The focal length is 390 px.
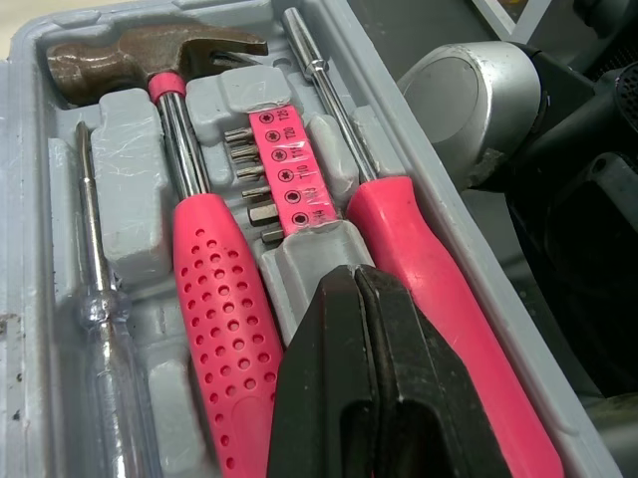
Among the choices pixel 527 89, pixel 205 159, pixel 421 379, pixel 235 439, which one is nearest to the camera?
pixel 421 379

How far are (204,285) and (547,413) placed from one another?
0.284 ft

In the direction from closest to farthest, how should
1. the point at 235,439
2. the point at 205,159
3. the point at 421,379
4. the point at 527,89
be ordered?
the point at 421,379 → the point at 235,439 → the point at 205,159 → the point at 527,89

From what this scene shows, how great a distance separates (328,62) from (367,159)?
4.6 cm

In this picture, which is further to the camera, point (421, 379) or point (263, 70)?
point (263, 70)

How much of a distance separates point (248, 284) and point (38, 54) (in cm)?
10.8

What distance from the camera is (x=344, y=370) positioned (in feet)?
0.20

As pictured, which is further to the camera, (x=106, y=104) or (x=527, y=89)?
(x=527, y=89)

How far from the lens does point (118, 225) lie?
10.4cm

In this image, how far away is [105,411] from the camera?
0.289 ft

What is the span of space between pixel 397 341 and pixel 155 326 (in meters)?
0.07

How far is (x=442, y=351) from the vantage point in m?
0.06

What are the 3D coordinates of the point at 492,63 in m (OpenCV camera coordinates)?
(0.100, -0.103, 0.225)

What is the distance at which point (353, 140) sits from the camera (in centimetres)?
12.5

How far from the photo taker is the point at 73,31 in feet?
0.44

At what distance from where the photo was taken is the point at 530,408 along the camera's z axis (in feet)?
0.29

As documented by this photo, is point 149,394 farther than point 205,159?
No

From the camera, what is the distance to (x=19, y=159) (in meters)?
0.11

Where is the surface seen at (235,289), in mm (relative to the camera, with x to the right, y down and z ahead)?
(-21, 12, 98)

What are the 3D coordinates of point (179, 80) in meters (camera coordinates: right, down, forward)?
(-0.048, -0.055, 0.132)

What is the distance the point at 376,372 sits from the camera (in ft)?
0.21

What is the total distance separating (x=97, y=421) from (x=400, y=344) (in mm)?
71

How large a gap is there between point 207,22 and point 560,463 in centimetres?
17.2
